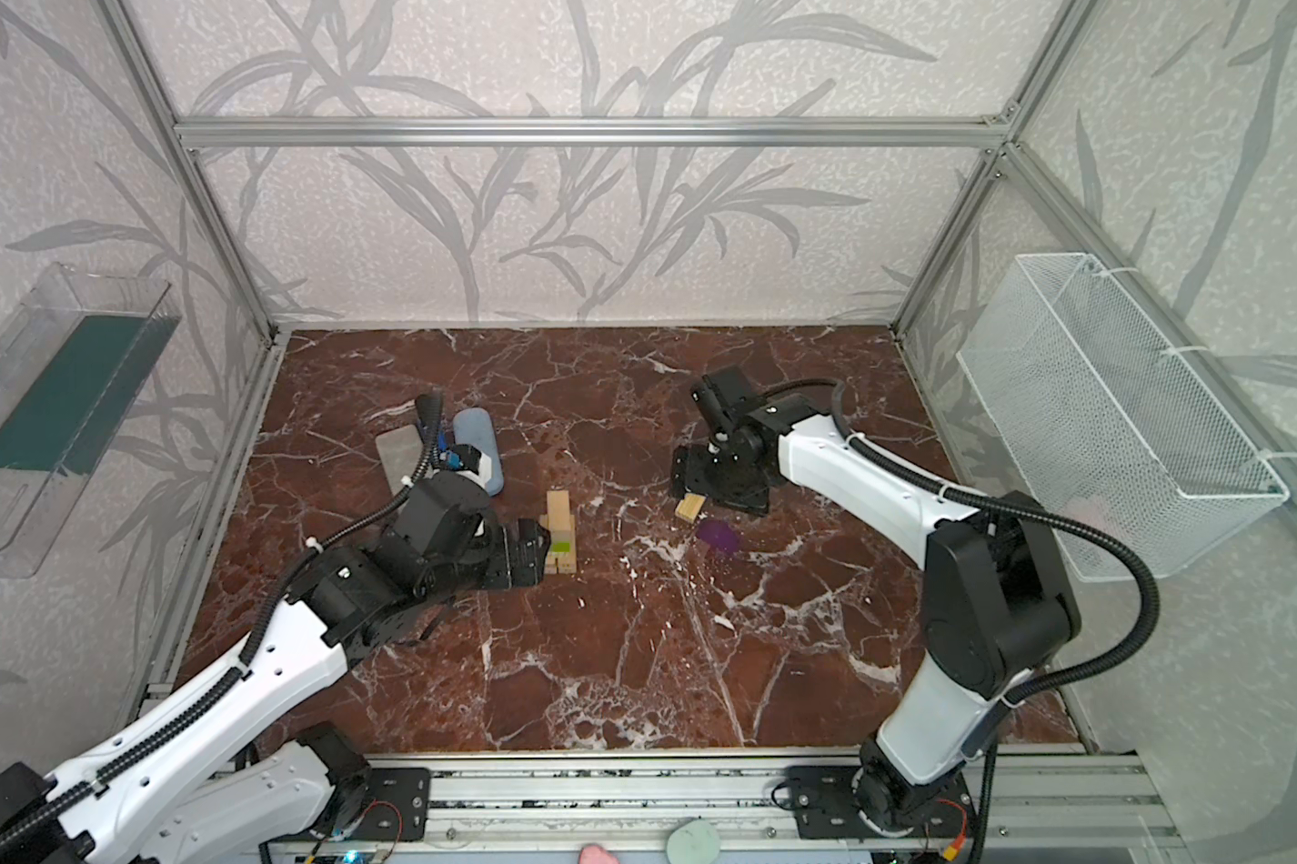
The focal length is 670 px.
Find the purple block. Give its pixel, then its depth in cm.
(719, 534), 95.5 cm
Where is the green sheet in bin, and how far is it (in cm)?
(81, 403), 64.7 cm
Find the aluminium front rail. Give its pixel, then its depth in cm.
(537, 798), 76.8 cm
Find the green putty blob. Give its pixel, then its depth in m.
(693, 847), 0.707 m
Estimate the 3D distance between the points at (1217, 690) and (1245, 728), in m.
0.039
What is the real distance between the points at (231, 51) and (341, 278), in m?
0.400
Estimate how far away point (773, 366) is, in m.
1.191
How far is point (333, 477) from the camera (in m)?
1.039
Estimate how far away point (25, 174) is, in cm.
72.6
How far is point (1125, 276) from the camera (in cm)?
78.1
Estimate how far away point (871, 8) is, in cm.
86.8
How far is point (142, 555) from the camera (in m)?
0.926
